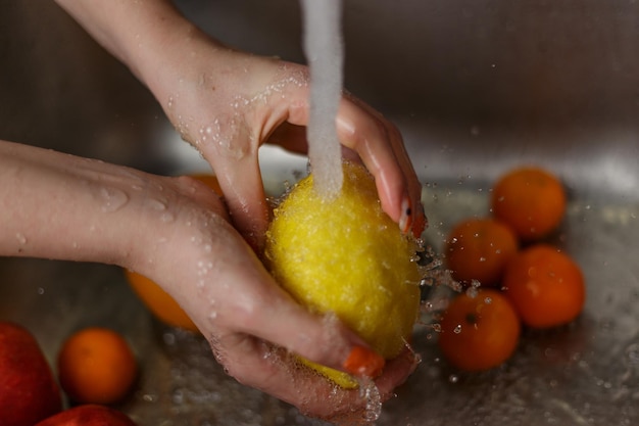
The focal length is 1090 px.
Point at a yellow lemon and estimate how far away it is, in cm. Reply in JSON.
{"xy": [347, 263], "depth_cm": 54.3}
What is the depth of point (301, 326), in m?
0.519
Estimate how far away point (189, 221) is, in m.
0.544
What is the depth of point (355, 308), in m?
0.541
